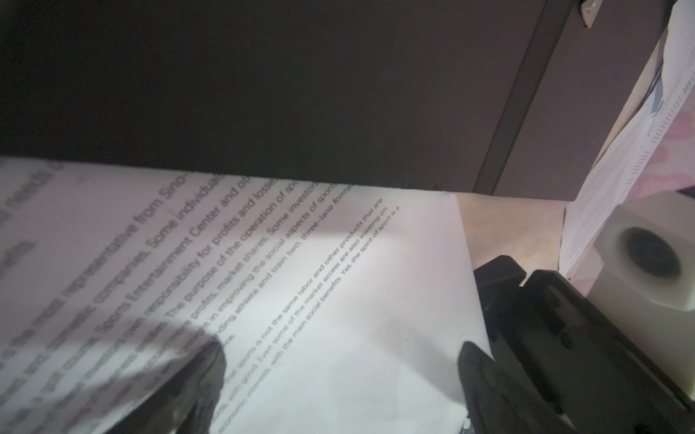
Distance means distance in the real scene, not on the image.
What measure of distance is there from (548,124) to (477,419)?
159 millimetres

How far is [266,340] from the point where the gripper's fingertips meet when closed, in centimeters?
2.8

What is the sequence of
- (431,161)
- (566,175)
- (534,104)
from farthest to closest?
(566,175) → (534,104) → (431,161)

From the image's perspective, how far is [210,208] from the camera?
0.225ft

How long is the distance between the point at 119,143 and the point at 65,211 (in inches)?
0.71

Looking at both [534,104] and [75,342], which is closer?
[75,342]

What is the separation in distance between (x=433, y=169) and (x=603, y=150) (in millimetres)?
281

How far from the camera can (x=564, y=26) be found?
116 millimetres

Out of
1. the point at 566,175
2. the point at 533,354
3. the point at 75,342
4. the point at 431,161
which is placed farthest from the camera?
the point at 566,175

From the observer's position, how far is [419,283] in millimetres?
137

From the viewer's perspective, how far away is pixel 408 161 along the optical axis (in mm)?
97

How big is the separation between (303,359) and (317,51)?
0.368 feet

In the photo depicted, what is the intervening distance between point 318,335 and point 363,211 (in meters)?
0.06

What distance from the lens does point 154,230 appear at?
6.2cm

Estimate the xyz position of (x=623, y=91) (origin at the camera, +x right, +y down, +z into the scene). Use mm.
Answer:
(229, -94, 195)

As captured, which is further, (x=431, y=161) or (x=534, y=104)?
(x=534, y=104)

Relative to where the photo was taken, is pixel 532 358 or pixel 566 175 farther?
pixel 566 175

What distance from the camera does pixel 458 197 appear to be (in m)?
0.13

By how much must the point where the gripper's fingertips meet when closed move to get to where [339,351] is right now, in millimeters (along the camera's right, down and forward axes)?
(1, 12, 26)

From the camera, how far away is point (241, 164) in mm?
64

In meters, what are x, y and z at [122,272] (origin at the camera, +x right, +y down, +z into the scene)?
(-0.055, 0.013, 0.062)

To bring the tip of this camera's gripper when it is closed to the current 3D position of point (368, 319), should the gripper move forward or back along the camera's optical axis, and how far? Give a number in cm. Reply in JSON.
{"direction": "forward", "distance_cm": 3.0}

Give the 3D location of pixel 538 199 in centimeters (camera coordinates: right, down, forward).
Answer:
(16.7, -1.4, 20.3)

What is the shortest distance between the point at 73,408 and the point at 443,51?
0.15 metres

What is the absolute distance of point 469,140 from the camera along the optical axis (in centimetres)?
11.3

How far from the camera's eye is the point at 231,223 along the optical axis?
74 millimetres

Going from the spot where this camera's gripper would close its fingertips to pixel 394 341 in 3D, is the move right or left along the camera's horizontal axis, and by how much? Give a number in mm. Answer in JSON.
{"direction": "right", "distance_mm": 32}
